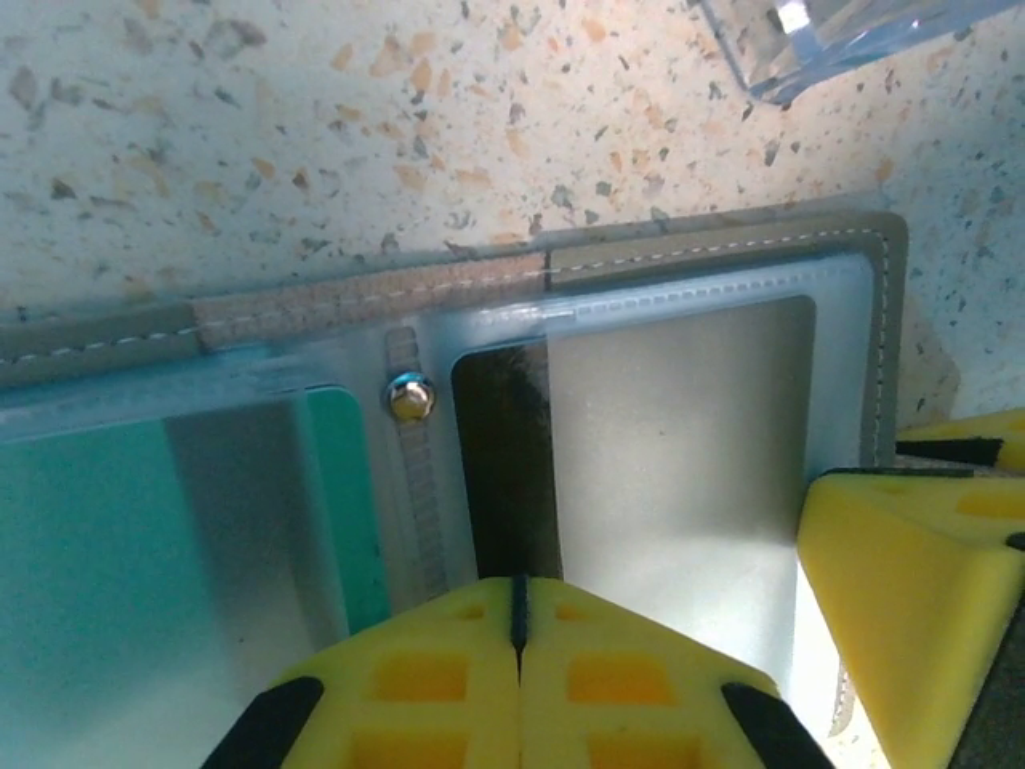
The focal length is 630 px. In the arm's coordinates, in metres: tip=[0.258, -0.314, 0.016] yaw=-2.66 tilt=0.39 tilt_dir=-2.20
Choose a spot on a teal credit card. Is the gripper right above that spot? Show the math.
Teal credit card: pixel (96, 529)
Going straight down, the gripper lands at: (520, 612)
Gap right in the picture ~ -0.051 m
Gap up in the picture ~ 0.022 m
Picture right, in the arm's axes = (cos(yaw), sin(yaw)) = (cos(-2.66), sin(-2.66)) = (-0.886, -0.463)
Picture up, in the arm's axes = (-sin(yaw), cos(yaw)) = (0.463, -0.886)
Move = gap right * picture right + gap up * picture up = -0.051 * (-0.886, -0.463) + 0.022 * (0.463, -0.886) = (0.055, 0.004) m
New position = tip + move = (0.258, -0.314) + (0.055, 0.004) = (0.313, -0.310) m
Length of the move = sqrt(0.055**2 + 0.004**2) = 0.055 m
Lined up (within 0.02 m)? 0.055 >= 0.02, so no
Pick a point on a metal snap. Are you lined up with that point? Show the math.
Metal snap: pixel (410, 394)
Going straight down, the gripper lands at: (520, 612)
Gap right in the picture ~ -0.014 m
Gap up in the picture ~ 0.036 m
Picture right, in the arm's axes = (cos(yaw), sin(yaw)) = (cos(-2.66), sin(-2.66)) = (-0.886, -0.463)
Picture up, in the arm's axes = (-sin(yaw), cos(yaw)) = (0.463, -0.886)
Move = gap right * picture right + gap up * picture up = -0.014 * (-0.886, -0.463) + 0.036 * (0.463, -0.886) = (0.029, -0.025) m
New position = tip + move = (0.258, -0.314) + (0.029, -0.025) = (0.287, -0.339) m
Length of the move = sqrt(0.029**2 + (-0.025)**2) = 0.038 m
Lined up (within 0.02 m)? 0.038 >= 0.02, so no
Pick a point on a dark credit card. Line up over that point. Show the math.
Dark credit card: pixel (505, 465)
Going straight down, the gripper lands at: (520, 612)
Gap right in the picture ~ -0.001 m
Gap up in the picture ~ 0.024 m
Picture right, in the arm's axes = (cos(yaw), sin(yaw)) = (cos(-2.66), sin(-2.66)) = (-0.886, -0.463)
Picture up, in the arm's axes = (-sin(yaw), cos(yaw)) = (0.463, -0.886)
Move = gap right * picture right + gap up * picture up = -0.001 * (-0.886, -0.463) + 0.024 * (0.463, -0.886) = (0.012, -0.021) m
New position = tip + move = (0.258, -0.314) + (0.012, -0.021) = (0.270, -0.335) m
Length of the move = sqrt(0.012**2 + (-0.021)**2) = 0.024 m
Lined up to begin with (within 0.02 m)? 0.024 >= 0.02, so no
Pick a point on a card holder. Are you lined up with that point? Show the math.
Card holder: pixel (703, 258)
Going straight down, the gripper lands at: (520, 612)
Gap right in the picture ~ 0.030 m
Gap up in the picture ~ 0.051 m
Picture right, in the arm's axes = (cos(yaw), sin(yaw)) = (cos(-2.66), sin(-2.66)) = (-0.886, -0.463)
Picture up, in the arm's axes = (-sin(yaw), cos(yaw)) = (0.463, -0.886)
Move = gap right * picture right + gap up * picture up = 0.030 * (-0.886, -0.463) + 0.051 * (0.463, -0.886) = (-0.003, -0.059) m
New position = tip + move = (0.258, -0.314) + (-0.003, -0.059) = (0.255, -0.373) m
Length of the move = sqrt((-0.003)**2 + (-0.059)**2) = 0.059 m
Lined up (within 0.02 m)? 0.059 >= 0.02, so no
